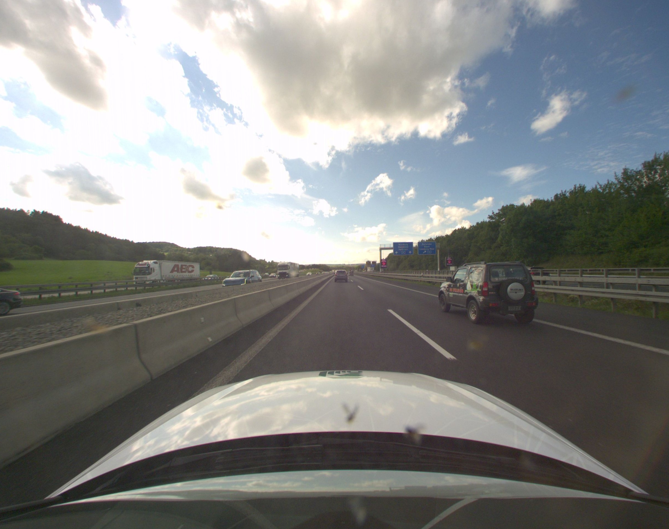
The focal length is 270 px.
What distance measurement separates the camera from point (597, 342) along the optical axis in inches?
211

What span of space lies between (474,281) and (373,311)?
3.56 meters

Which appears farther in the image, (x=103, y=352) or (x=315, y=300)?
(x=315, y=300)

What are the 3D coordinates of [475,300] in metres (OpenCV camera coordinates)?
(3.98, 1.02, 7.48)

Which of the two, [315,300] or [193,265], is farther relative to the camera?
[193,265]

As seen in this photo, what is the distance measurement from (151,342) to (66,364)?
1.22 m

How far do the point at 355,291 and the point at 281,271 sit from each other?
43081mm

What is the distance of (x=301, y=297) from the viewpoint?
15.6 meters

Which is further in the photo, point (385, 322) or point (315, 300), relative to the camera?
point (315, 300)

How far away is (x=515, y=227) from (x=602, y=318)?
41.5 meters

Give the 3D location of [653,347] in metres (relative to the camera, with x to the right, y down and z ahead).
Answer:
(5.96, 1.53, 4.90)

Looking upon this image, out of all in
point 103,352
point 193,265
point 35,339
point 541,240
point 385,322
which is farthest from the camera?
point 193,265

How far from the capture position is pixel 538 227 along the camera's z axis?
4093 cm

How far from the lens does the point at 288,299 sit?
13.6 m

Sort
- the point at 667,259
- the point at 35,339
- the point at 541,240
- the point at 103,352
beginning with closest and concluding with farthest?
the point at 103,352, the point at 35,339, the point at 667,259, the point at 541,240

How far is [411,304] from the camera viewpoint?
12.0m

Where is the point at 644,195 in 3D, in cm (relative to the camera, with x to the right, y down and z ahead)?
(3689, -802, 3153)

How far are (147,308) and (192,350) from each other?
2.57 metres

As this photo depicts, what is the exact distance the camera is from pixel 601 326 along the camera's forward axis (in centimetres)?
670

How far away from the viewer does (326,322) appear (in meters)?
7.96

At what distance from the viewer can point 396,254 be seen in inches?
2881

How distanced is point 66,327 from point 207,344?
210 centimetres

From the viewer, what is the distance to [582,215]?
3444 centimetres
